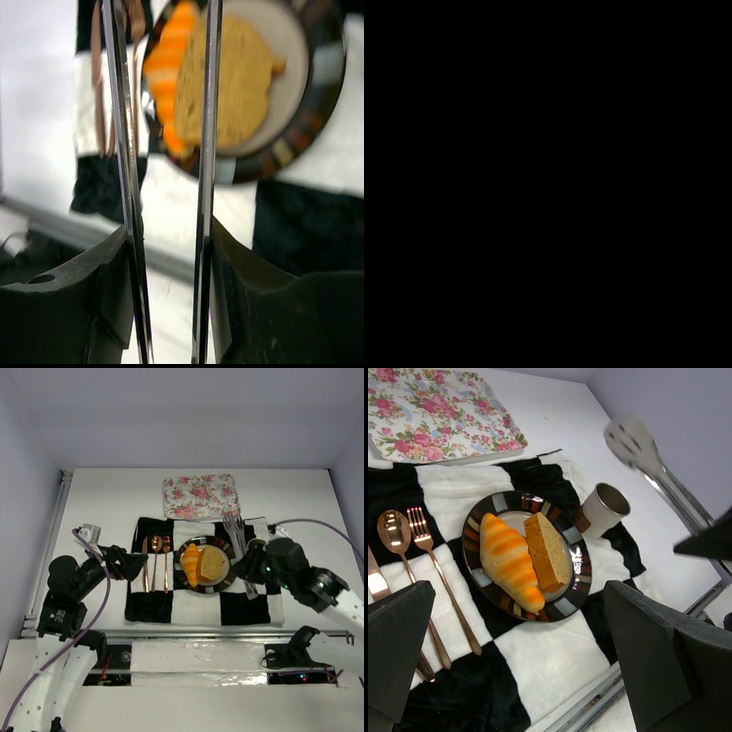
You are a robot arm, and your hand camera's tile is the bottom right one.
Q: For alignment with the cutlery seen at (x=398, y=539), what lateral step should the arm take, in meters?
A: left: 0.157 m
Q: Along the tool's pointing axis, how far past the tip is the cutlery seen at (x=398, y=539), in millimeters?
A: 167 mm
